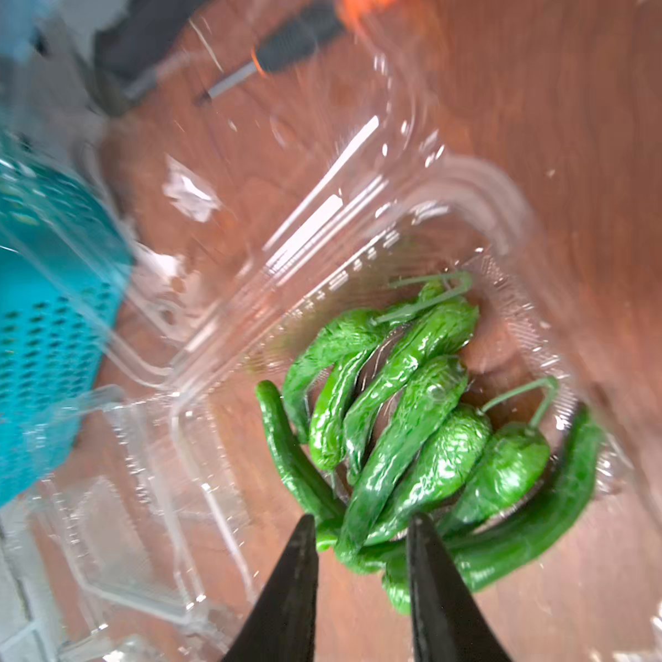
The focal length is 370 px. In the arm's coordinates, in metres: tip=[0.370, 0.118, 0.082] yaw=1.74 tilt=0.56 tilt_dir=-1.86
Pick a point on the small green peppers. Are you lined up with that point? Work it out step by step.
Small green peppers: at (405, 412)
Going straight down, the gripper lands at: (442, 446)
Error right in the picture: about -0.014 m
Error up in the picture: about 0.011 m
Picture right, in the arm's axes = (cos(yaw), sin(yaw)) = (cos(1.74), sin(1.74)) = (-0.168, 0.986)
Picture up, in the arm's axes = (-sin(yaw), cos(yaw)) = (-0.986, -0.168)
Move = error right * picture right + error up * picture up = -0.014 * (-0.168, 0.986) + 0.011 * (-0.986, -0.168) = (-0.008, -0.016) m
New position = tip + move = (0.370, 0.118) + (-0.008, -0.016) = (0.362, 0.102) m
Length of the move = sqrt((-0.008)^2 + (-0.016)^2) = 0.018 m
Lined up (within 0.02 m)? 0.018 < 0.02, so yes
